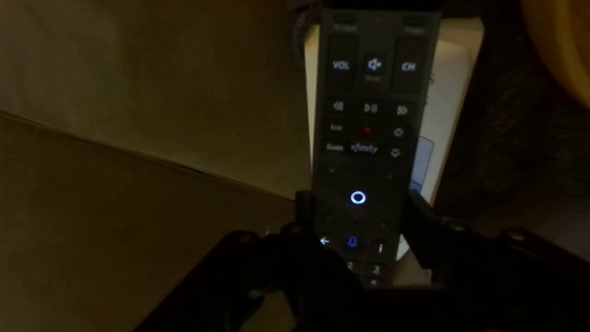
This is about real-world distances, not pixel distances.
**what is distance between point [166, 200] and point [524, 218]**
391 millimetres.

**Pick the nearer of point [166, 200] and point [369, 257].**
Point [369, 257].

**Ranking point [544, 208] and point [152, 248] by distance from the camera, which comes out farther?**
Point [152, 248].

